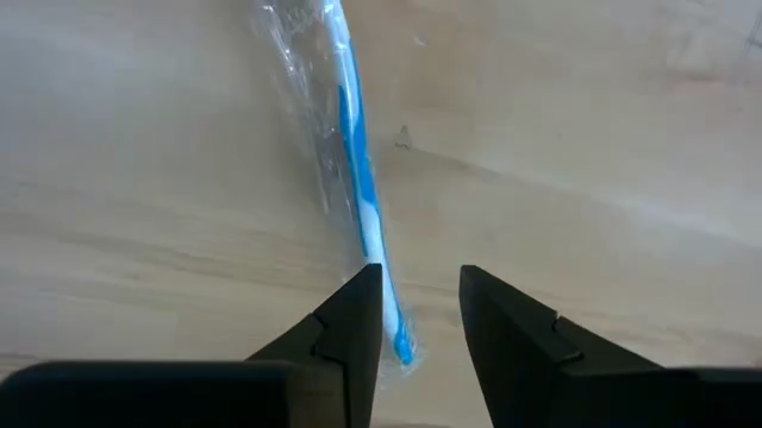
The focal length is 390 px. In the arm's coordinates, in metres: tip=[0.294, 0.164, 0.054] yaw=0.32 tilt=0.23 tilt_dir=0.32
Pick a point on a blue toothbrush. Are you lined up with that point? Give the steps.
Blue toothbrush: at (361, 189)
Where the gripper would land: (387, 233)
Error right in the image ~ -0.010 m
Error up in the image ~ 0.018 m
Image right, in the arm's axes = (cos(yaw), sin(yaw)) = (cos(0.32), sin(0.32)) = (0.949, 0.315)
Image up, in the arm's axes = (-sin(yaw), cos(yaw)) = (-0.315, 0.949)
Move = error right * image right + error up * image up = -0.010 * (0.949, 0.315) + 0.018 * (-0.315, 0.949) = (-0.015, 0.014) m
New position = tip + move = (0.294, 0.164) + (-0.015, 0.014) = (0.279, 0.178) m
Length of the move = sqrt((-0.015)**2 + 0.014**2) = 0.021 m
Lined up (within 0.02 m)? 0.021 >= 0.02, so no
